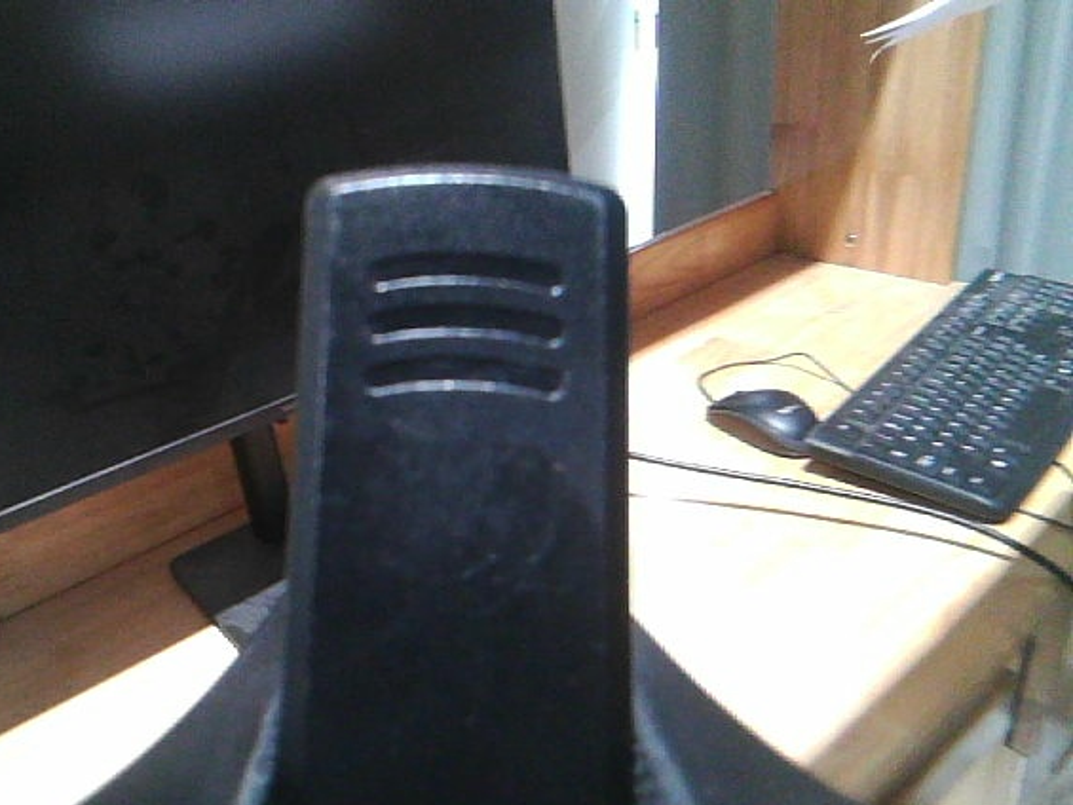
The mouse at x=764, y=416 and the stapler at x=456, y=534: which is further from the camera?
The mouse is the more distant one.

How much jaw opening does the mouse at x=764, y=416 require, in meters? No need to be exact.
0.05 meters, roughly.

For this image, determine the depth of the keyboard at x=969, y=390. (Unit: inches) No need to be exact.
It's roughly 31 inches from the lens.

